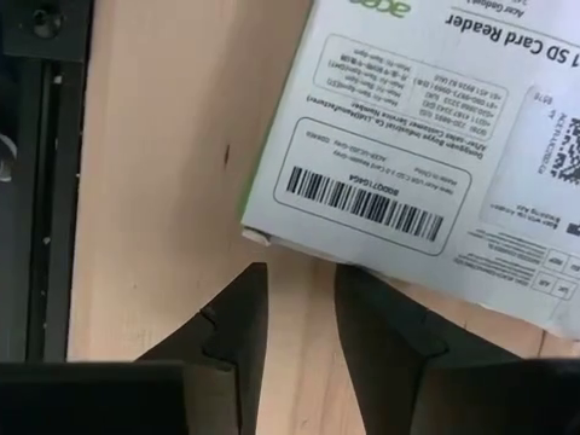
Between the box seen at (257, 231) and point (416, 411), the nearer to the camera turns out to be point (416, 411).
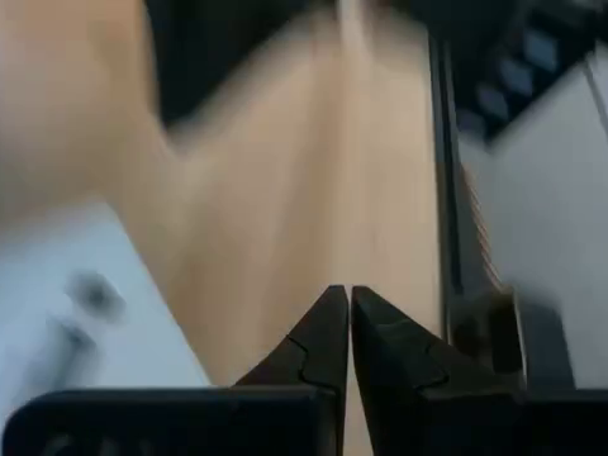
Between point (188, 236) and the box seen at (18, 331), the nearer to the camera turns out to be the box seen at (18, 331).
